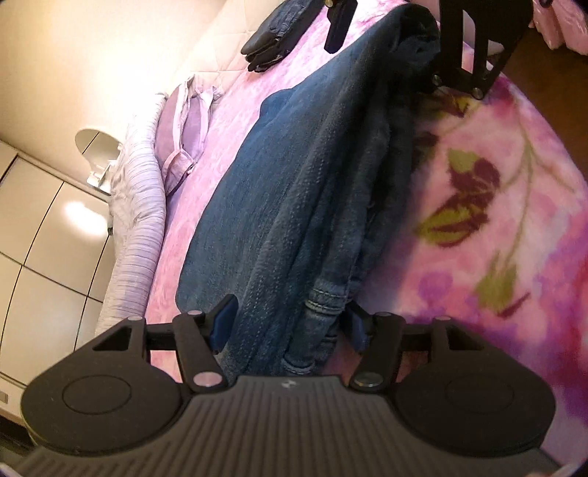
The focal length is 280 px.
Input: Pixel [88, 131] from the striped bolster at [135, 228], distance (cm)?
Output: Looks like 135.1 centimetres.
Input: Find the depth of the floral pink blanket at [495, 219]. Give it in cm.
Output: Maybe 9.9 centimetres.
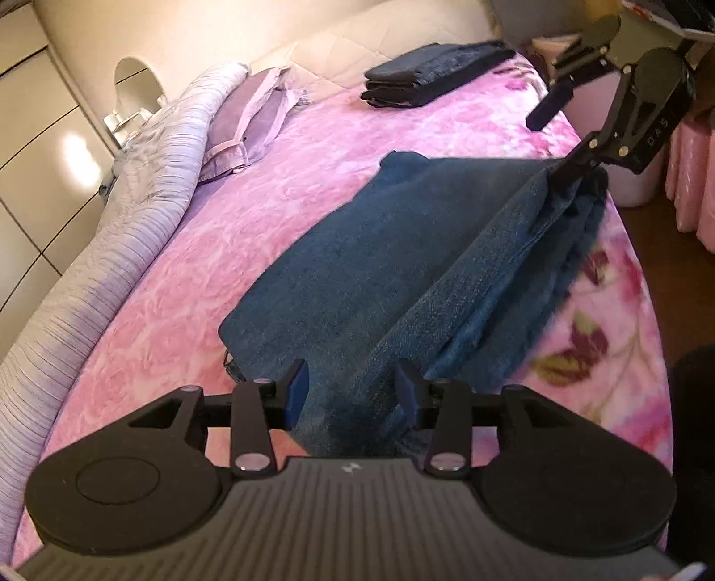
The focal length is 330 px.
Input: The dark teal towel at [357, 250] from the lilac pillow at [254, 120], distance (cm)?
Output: Looks like 84.9 centimetres.
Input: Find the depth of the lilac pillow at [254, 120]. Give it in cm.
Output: Maybe 89.4 centimetres.
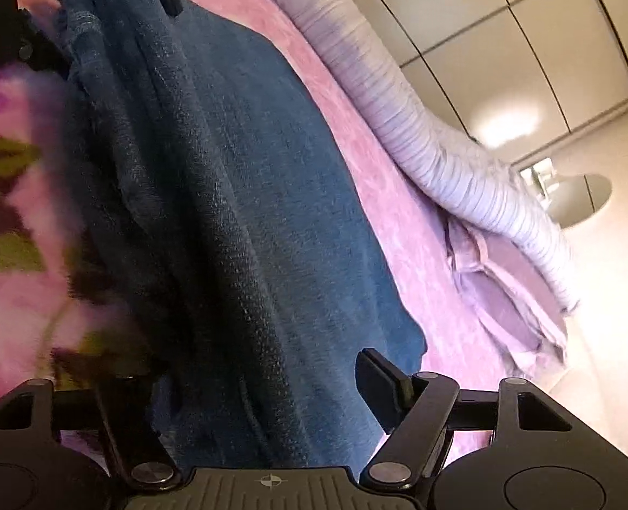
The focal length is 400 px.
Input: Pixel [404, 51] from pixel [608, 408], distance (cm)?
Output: Looks like 197.4 centimetres.
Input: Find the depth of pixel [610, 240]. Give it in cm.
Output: Maybe 135.7 centimetres.
